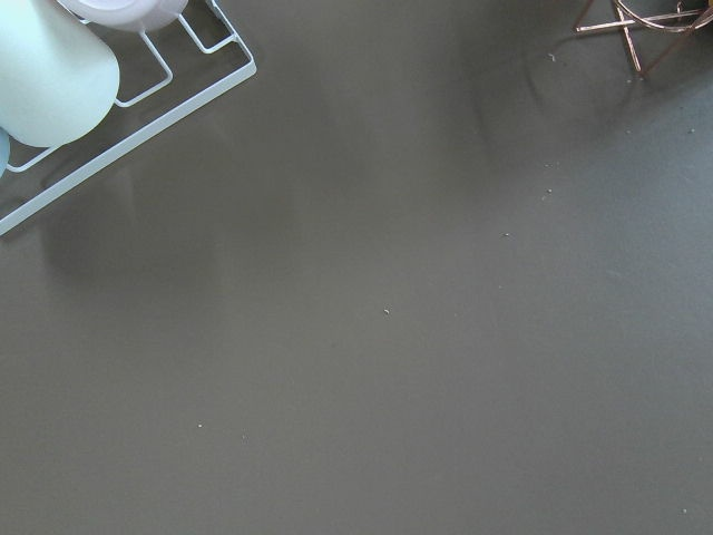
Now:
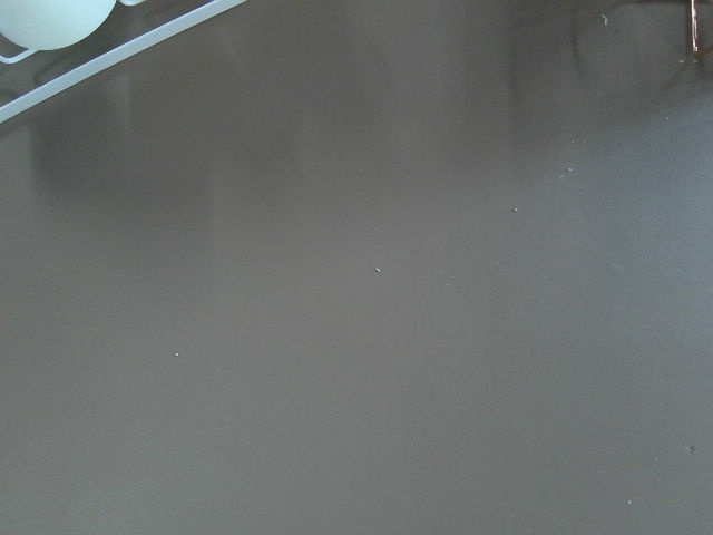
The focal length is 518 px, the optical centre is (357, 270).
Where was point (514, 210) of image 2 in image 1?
[505, 235]
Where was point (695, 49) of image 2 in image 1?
[639, 69]
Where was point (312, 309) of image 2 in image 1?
[328, 359]
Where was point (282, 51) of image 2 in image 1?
[267, 127]
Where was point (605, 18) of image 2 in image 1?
[552, 56]
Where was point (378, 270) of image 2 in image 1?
[386, 311]
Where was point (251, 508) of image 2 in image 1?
out of view
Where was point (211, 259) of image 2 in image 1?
[223, 325]
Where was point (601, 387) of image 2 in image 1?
[627, 394]
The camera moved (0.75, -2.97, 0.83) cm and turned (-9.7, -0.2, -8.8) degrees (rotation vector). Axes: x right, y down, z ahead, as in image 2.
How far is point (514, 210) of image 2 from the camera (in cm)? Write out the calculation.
In image 1: (505, 235)
Lens distortion: small
With the camera's turn undone = (505, 235) rotated by (9.7, 0.2, 8.8) degrees = (521, 169)
Parallax in y = 169 − 210 = -41 px
Pixels from centre = 169 − 270 = -101 px
Depth = (focal length × move down − pixels from centre × move ahead) / parallax = (518 × (-2.97) − (-101) × 0.83) / (-41) = (-1538.46 − (-83.83)) / (-41) = -1454.63 / (-41) = 35.5 cm
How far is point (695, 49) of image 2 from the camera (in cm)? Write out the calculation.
In image 1: (639, 69)
Lens distortion: small
With the camera's turn undone = (639, 69) rotated by (9.7, 0.2, 8.8) degrees = (700, 11)
Parallax in y = 11 − 49 = -38 px
Pixels from centre = 11 − 270 = -259 px
Depth = (focal length × move down − pixels from centre × move ahead) / parallax = (518 × (-2.97) − (-259) × 0.83) / (-38) = (-1538.46 − (-214.97)) / (-38) = -1323.49 / (-38) = 34.8 cm
